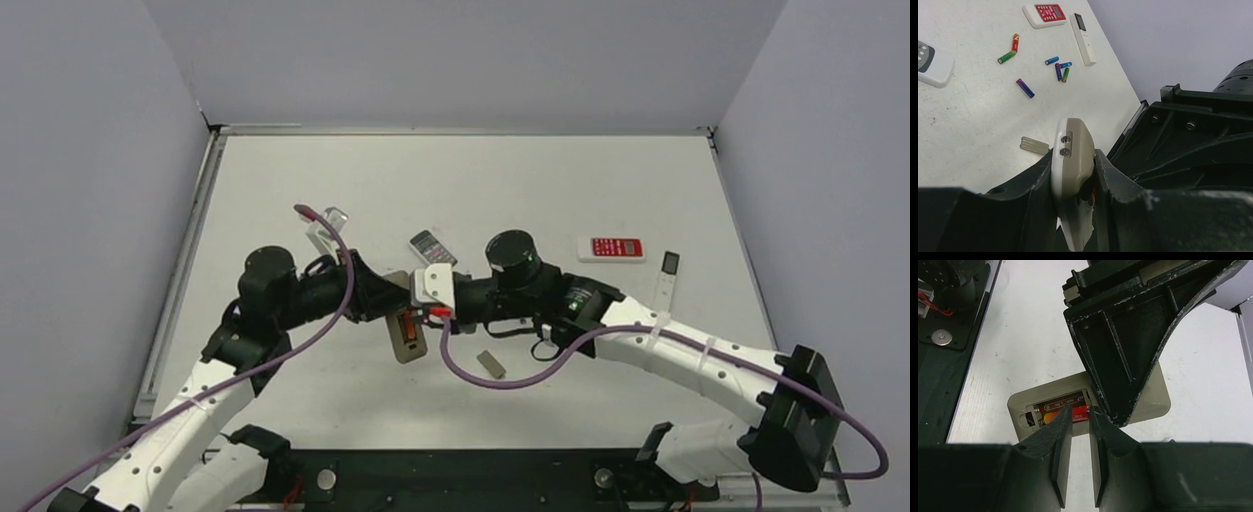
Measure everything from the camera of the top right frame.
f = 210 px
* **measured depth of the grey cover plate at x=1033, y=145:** 38.5 cm
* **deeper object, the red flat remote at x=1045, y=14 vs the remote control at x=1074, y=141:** The red flat remote
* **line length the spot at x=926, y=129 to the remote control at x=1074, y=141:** 26.4 cm
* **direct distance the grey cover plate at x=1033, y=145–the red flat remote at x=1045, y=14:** 32.5 cm
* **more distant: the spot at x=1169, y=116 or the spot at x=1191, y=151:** The spot at x=1169, y=116
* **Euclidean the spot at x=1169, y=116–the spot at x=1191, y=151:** 3.8 cm
